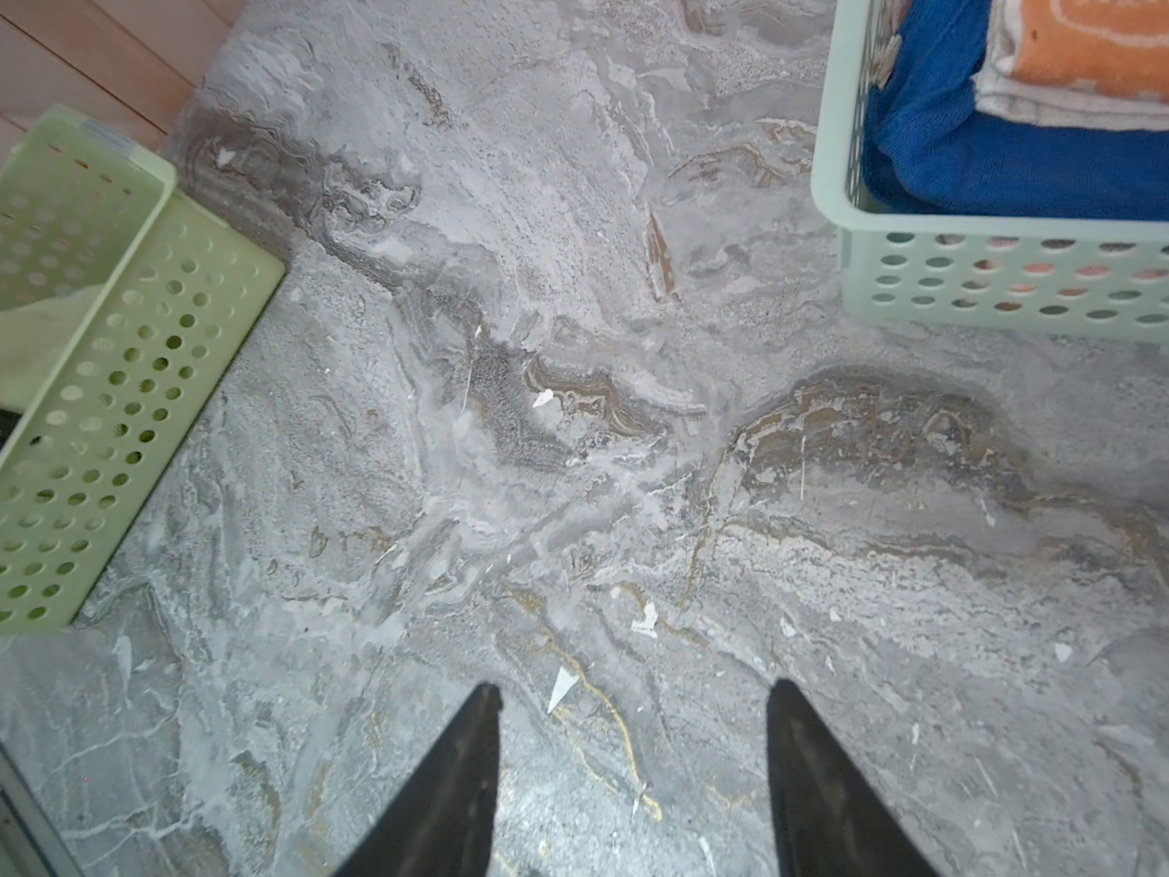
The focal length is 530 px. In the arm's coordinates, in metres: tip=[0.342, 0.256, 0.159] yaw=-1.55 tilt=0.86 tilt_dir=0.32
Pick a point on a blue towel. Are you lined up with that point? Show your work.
Blue towel: at (950, 157)
Where the gripper would land if it went straight down: (737, 652)
Offset right in the image: about 0.102 m
Offset up in the image: about 0.173 m
Image right, in the arm's axes = (cos(yaw), sin(yaw)) = (cos(-1.55), sin(-1.55)) = (0.021, -1.000)
Image up, in the arm's axes = (-sin(yaw), cos(yaw)) = (1.000, 0.021)
Move = offset right * image right + offset up * image up = 0.102 * (0.021, -1.000) + 0.173 * (1.000, 0.021) = (0.175, -0.098) m
Goal = tip + move = (0.342, 0.256) + (0.175, -0.098) = (0.517, 0.158) m
Length of the move = sqrt(0.175^2 + (-0.098)^2) = 0.201 m
Lined up (within 0.02 m)? 0.201 >= 0.02, so no
